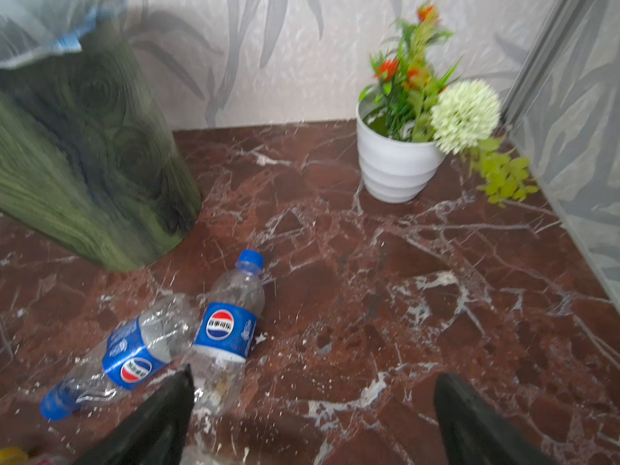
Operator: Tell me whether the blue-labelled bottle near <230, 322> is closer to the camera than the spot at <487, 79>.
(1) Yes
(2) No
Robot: (1) Yes
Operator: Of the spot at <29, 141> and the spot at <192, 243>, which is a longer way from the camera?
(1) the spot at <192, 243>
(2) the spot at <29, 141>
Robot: (1) the spot at <192, 243>
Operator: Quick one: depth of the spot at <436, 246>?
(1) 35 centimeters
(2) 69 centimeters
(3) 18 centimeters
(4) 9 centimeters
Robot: (1) 35 centimeters
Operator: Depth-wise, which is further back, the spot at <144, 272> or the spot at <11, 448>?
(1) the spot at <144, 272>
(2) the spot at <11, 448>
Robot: (1) the spot at <144, 272>
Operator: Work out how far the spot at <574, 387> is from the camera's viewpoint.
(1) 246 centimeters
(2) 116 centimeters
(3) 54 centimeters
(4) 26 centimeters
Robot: (4) 26 centimeters
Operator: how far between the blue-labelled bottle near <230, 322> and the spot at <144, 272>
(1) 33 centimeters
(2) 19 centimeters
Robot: (2) 19 centimeters
